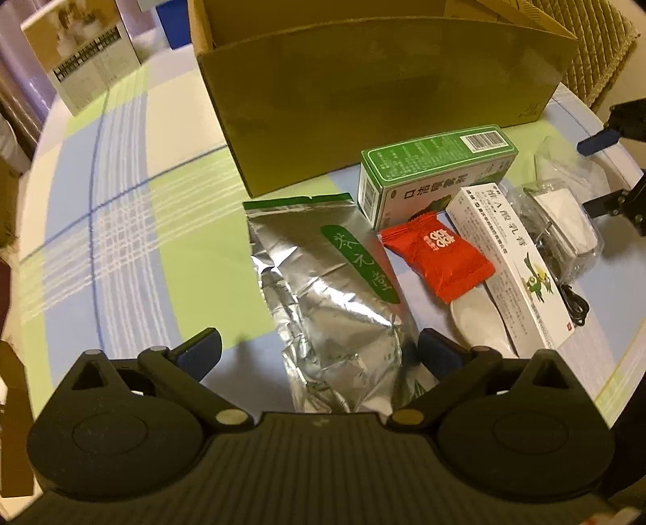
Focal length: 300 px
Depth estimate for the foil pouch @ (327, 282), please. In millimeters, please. 126 mm.
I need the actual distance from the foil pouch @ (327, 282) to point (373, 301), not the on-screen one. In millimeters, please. 21 mm.
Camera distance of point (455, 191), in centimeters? 19.1 cm.
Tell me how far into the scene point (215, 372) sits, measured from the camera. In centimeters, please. 17.3 cm.
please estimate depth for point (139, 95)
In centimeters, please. 30.1 cm.
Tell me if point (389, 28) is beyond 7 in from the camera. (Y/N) N.
